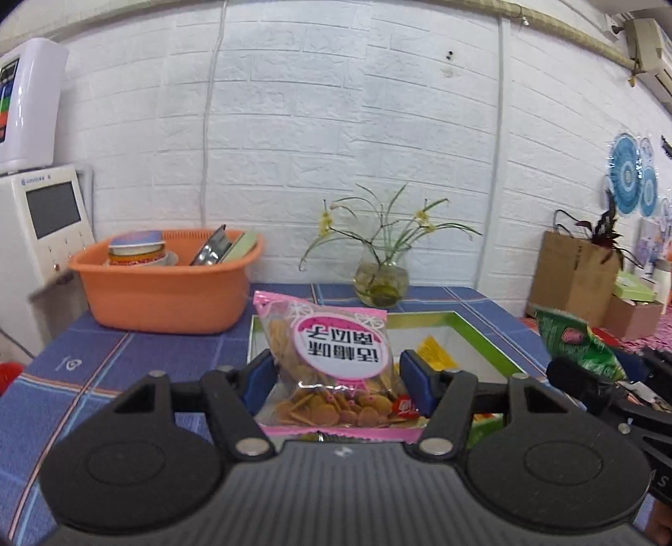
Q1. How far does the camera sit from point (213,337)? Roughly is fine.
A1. 43 cm

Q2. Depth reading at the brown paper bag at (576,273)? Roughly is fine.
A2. 64 cm

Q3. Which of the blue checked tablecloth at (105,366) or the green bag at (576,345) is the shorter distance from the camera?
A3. the green bag

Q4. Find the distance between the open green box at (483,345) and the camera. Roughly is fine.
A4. 36 cm

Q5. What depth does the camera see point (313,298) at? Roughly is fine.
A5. 62 cm

